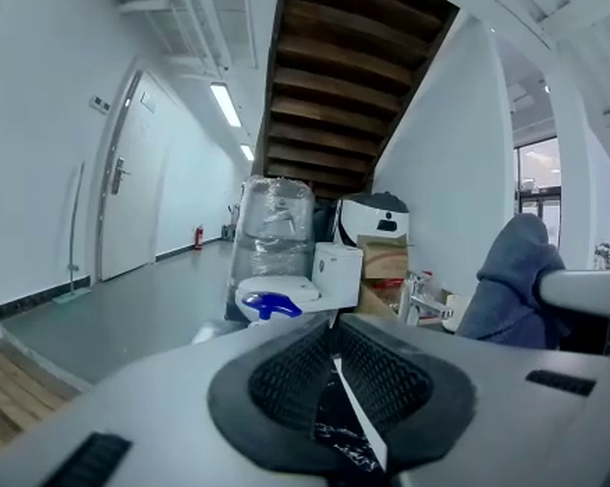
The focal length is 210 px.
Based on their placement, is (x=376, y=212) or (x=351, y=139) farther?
(x=351, y=139)

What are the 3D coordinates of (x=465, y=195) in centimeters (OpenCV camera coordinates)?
(96.5, -26.8, 101.3)

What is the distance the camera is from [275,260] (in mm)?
1444

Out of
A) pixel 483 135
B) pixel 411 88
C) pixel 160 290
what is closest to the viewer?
pixel 483 135

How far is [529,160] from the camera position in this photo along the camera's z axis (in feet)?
11.120

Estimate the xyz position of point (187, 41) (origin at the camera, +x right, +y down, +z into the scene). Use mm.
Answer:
(-1272, -1925, 1397)

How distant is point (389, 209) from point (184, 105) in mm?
2942

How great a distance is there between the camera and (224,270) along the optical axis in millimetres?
2936

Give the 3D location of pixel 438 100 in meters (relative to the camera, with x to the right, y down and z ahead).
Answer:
(1.040, -1.125, 1.213)

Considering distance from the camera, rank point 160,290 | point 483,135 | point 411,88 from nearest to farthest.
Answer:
1. point 483,135
2. point 411,88
3. point 160,290

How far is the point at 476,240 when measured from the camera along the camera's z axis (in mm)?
932

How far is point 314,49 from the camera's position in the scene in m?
1.191

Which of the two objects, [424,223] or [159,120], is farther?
[159,120]

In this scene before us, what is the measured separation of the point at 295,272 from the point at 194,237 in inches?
115.77

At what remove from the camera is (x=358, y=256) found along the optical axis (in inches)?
44.76

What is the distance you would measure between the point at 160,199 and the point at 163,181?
0.761 ft

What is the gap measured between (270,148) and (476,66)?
6.601 ft

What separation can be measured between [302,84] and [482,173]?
4.974 ft

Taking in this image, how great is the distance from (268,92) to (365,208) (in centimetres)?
130.9

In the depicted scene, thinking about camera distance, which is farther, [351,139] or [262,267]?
[351,139]

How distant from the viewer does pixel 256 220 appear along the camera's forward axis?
1427 millimetres

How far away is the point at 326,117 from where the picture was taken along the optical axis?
1704mm

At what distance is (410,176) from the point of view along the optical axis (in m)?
1.633
